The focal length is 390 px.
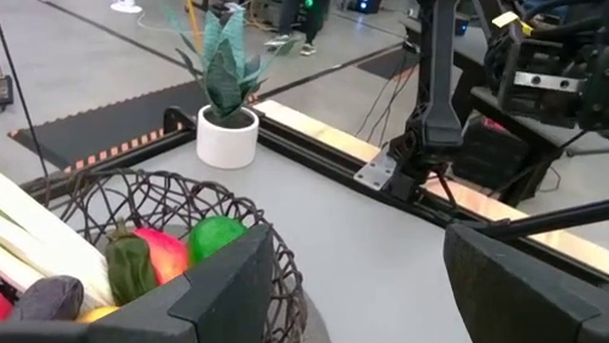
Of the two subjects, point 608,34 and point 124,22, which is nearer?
point 608,34

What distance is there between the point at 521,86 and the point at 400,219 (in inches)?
14.11

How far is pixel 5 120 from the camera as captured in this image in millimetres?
2217

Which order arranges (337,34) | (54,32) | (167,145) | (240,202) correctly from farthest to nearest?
(337,34), (54,32), (167,145), (240,202)

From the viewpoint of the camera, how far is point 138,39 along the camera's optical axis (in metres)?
3.679

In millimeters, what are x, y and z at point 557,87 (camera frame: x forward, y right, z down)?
(284, 190, -63)

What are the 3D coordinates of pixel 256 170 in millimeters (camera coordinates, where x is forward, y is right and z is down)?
(668, -81, -1)

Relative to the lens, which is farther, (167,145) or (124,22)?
(124,22)

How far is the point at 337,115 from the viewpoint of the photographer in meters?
3.108

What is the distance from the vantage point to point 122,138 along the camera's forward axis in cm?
226.5

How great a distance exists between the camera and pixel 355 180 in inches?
26.22

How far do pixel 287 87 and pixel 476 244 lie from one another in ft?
11.122

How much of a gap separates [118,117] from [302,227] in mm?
2241

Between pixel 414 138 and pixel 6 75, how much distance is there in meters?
2.818

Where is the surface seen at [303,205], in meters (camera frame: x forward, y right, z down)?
(0.610, -0.001, 0.054)

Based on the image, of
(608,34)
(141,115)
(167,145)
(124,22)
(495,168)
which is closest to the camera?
(608,34)

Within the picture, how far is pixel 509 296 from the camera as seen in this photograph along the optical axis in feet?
0.239

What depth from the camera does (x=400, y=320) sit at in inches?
18.03

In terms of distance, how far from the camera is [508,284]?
73mm

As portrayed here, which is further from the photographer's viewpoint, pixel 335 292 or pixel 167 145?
pixel 167 145

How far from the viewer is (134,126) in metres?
2.404

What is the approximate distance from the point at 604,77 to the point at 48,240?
17.78 inches

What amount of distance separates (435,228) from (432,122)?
17.1 cm
